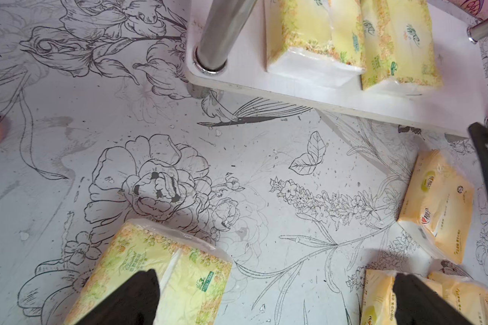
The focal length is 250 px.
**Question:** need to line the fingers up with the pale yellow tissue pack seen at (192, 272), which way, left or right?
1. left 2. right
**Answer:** 1

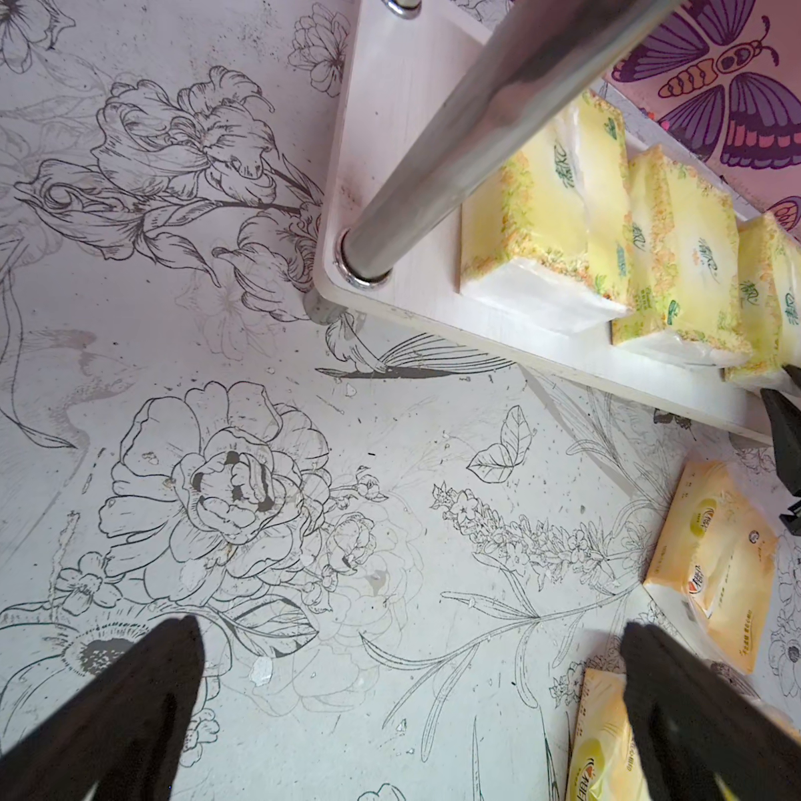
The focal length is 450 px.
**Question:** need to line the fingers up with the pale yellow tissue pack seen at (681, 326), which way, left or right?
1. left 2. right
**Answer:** 2

